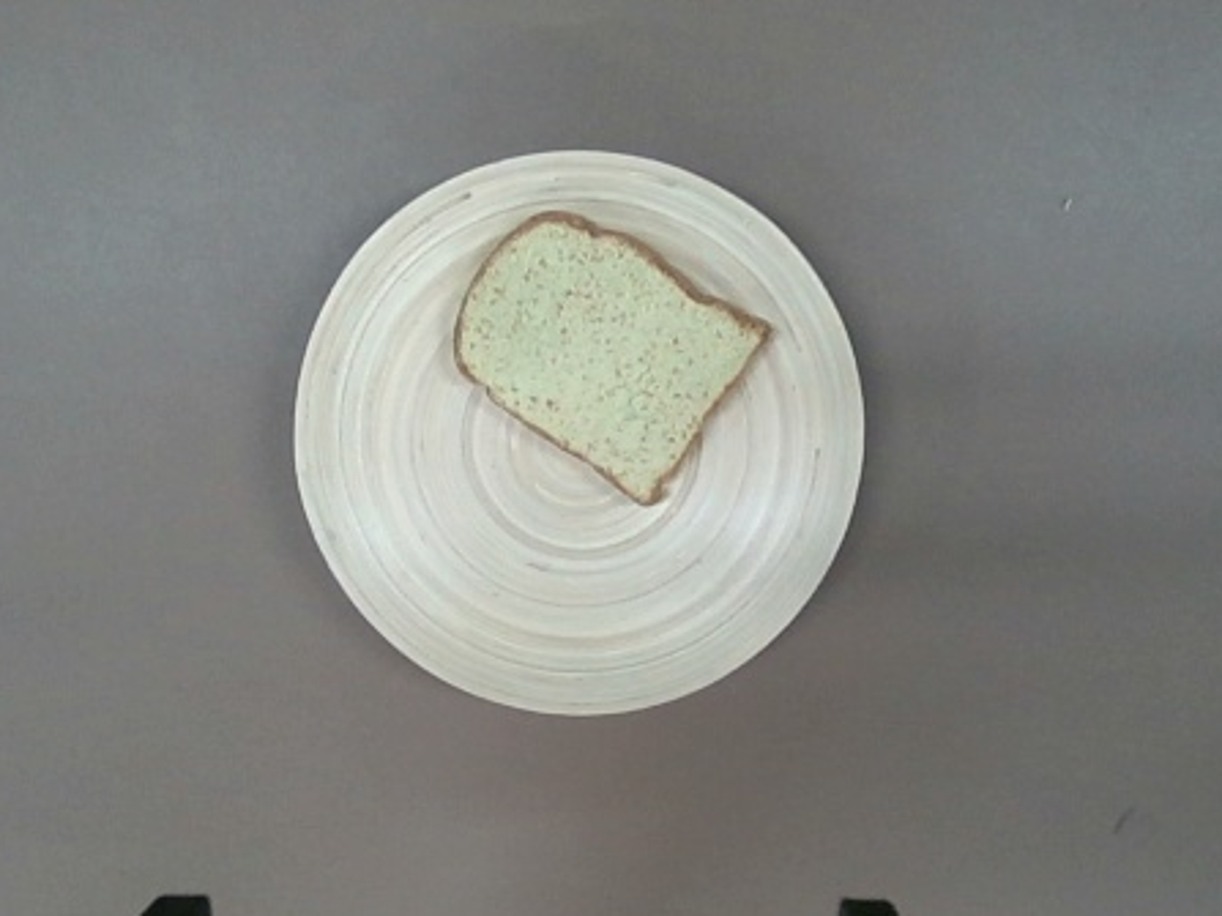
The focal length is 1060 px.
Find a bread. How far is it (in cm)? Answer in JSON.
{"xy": [586, 337], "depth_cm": 54.8}
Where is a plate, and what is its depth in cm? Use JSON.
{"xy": [556, 597], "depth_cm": 60.5}
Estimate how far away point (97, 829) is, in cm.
66.1
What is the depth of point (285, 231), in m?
0.57
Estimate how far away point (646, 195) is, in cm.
52.9
